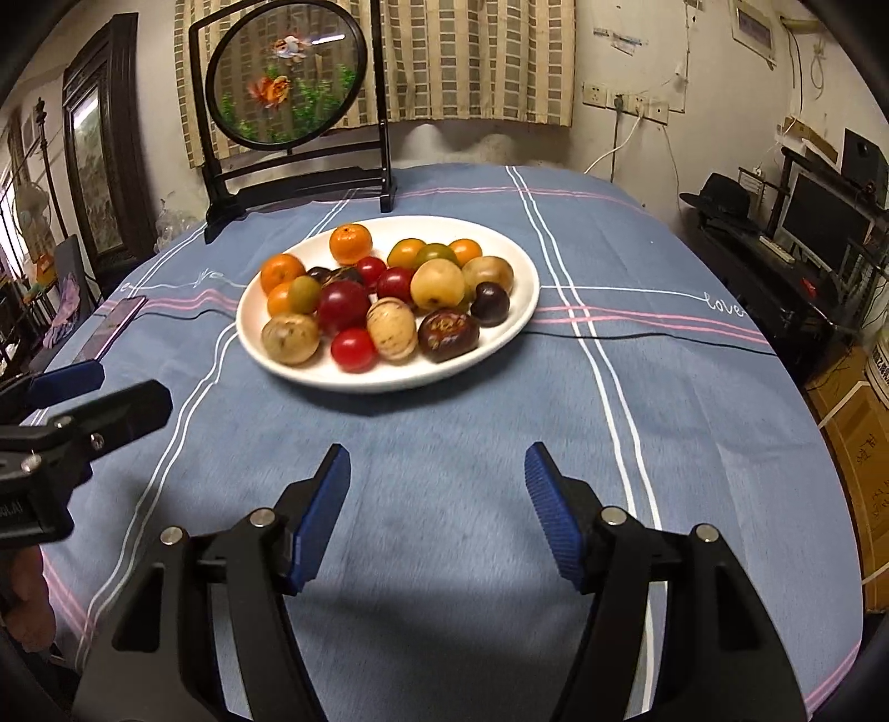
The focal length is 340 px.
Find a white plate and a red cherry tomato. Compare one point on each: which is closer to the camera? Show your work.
White plate: pixel (526, 274), depth ≈ 27.1 cm
Red cherry tomato: pixel (353, 349), depth ≈ 21.8 cm
Compare the depths: 21.8 < 27.1
Answer: red cherry tomato
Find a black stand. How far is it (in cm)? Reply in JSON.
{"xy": [226, 206], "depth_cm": 51.5}
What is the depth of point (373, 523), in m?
0.158
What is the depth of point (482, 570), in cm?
13.8
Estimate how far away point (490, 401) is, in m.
0.212
